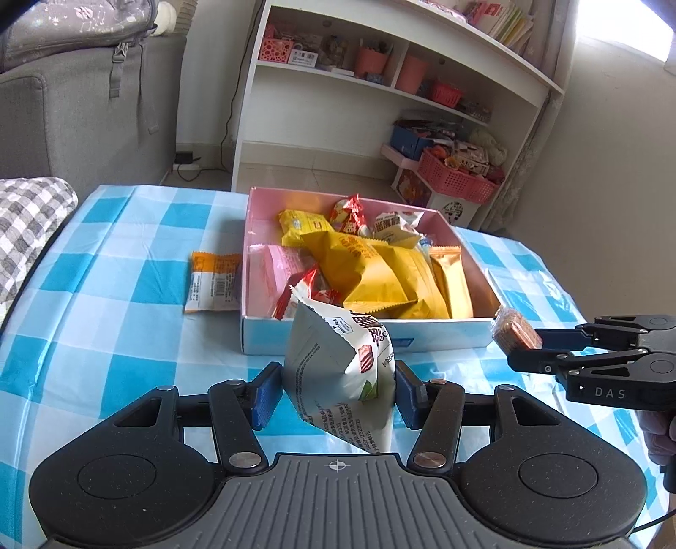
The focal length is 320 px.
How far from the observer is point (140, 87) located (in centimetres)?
47.1

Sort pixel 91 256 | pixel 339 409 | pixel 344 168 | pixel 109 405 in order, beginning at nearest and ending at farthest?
pixel 339 409
pixel 109 405
pixel 91 256
pixel 344 168

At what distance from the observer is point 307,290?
0.223 m

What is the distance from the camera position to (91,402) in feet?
0.542

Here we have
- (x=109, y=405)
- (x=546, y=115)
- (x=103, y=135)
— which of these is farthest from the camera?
(x=546, y=115)

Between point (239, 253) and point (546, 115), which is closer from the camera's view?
point (239, 253)

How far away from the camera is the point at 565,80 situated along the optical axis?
0.708 metres

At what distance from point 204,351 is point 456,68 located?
4.690 ft

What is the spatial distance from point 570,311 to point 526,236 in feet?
2.641

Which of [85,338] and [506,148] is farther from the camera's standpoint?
[506,148]

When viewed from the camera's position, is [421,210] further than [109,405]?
Yes

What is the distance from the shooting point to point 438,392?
0.314ft

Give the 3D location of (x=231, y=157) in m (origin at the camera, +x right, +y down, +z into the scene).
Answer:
(-0.367, -0.457, 0.963)

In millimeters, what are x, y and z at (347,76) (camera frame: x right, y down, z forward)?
(29, -729, 888)

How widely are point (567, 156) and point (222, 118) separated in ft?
4.214

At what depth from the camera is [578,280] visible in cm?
87.0

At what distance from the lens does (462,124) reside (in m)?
1.170

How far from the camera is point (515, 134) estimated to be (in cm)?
97.6

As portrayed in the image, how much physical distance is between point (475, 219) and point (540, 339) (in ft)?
3.710

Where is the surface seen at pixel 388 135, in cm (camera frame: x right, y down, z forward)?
(22.2, -69.9, 127.7)

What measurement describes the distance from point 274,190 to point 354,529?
357mm

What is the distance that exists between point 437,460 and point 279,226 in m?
0.344

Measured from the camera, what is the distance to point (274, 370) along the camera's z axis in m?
0.126
